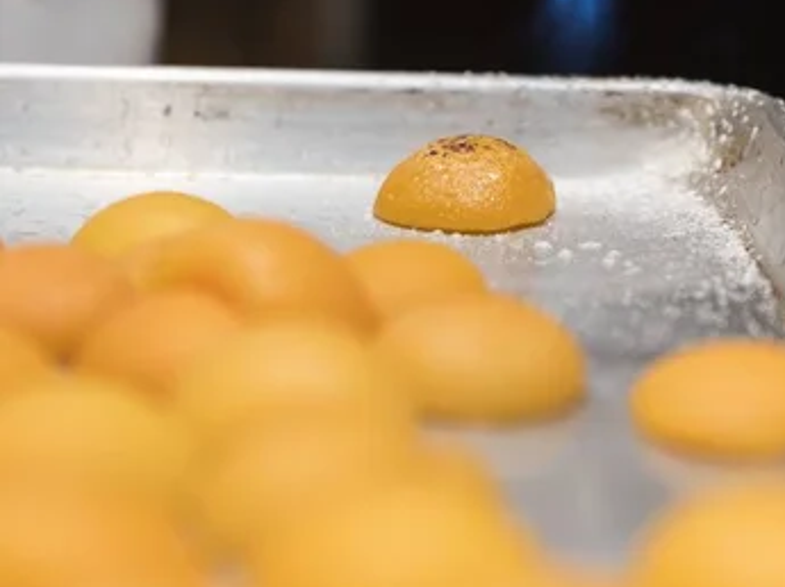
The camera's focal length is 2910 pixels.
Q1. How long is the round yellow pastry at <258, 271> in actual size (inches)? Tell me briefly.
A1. Around 2.1 inches long.

